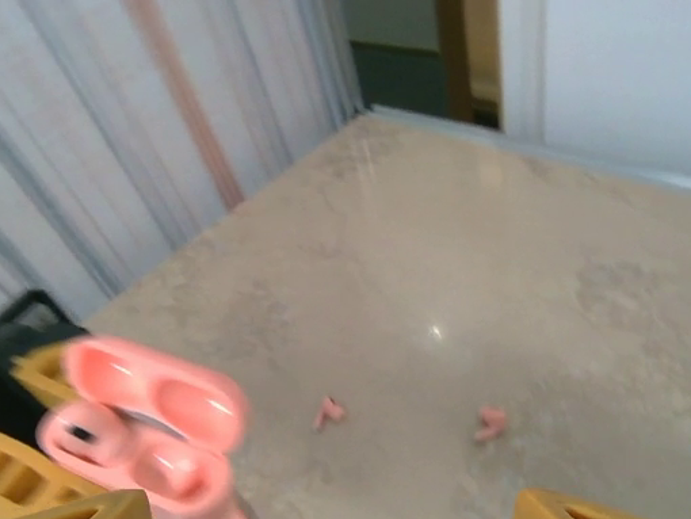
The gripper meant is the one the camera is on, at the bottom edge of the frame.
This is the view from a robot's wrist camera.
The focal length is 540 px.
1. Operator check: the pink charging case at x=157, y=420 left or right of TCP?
left
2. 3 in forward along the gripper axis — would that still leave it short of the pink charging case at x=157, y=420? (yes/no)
no
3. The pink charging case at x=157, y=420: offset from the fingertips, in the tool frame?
2.0 in to the left, then 0.9 in down, then 2.2 in forward
